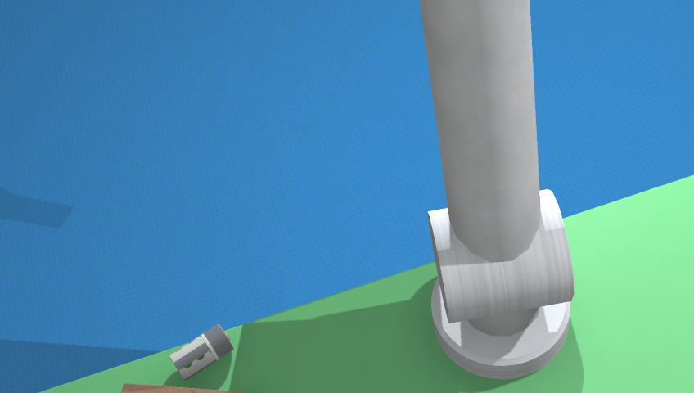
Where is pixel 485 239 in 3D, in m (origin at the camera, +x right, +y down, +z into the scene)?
(0.100, 0.031, 0.748)

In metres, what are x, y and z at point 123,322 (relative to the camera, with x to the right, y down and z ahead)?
(-0.362, 0.204, 1.682)

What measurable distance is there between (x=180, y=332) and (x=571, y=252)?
88.6cm

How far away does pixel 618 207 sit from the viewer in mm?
940

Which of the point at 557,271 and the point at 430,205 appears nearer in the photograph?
the point at 557,271

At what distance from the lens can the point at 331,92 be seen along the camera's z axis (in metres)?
1.888

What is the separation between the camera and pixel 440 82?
2.195 ft

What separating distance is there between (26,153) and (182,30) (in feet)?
1.249

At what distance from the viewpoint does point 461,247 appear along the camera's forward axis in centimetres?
76.6

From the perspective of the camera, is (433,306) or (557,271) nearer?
(557,271)

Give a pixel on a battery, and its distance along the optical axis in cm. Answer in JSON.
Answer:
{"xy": [201, 352], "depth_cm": 89.0}

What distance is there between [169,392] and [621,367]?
0.373 meters

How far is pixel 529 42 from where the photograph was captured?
654mm

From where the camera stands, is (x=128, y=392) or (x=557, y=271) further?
(x=128, y=392)

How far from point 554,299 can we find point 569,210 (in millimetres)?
925

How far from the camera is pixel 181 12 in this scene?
2.053 meters

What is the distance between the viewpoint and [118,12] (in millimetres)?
2077

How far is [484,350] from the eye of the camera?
0.844 metres
